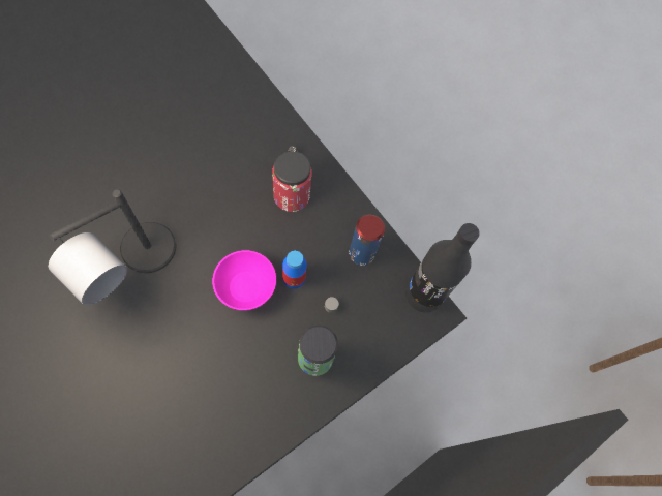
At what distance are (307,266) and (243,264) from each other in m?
0.13

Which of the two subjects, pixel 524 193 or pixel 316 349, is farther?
pixel 524 193

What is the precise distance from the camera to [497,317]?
205.4 cm

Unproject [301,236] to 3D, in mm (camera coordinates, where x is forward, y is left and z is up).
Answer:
(1151, 60, 24)

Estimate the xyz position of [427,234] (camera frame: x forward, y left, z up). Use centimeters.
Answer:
(216.6, -37.3, 5.4)

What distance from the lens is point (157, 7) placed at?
53.39 inches

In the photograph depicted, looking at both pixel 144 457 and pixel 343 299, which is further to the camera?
pixel 343 299

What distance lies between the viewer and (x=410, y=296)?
3.569 feet

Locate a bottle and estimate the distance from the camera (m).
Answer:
[442, 270], 0.924 m

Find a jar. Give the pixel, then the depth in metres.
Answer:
(292, 181), 1.058 metres

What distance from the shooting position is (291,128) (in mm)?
1250

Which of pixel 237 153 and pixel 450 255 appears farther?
pixel 237 153

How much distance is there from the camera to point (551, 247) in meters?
2.18

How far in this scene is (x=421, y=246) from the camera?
214.3 centimetres

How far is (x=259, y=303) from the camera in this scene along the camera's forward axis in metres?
1.07

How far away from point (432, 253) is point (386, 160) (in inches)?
54.86

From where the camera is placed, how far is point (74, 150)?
118.9 cm

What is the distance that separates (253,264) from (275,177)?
175 mm

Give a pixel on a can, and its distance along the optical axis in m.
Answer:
(317,349), 0.939 m

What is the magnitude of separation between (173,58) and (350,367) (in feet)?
2.67
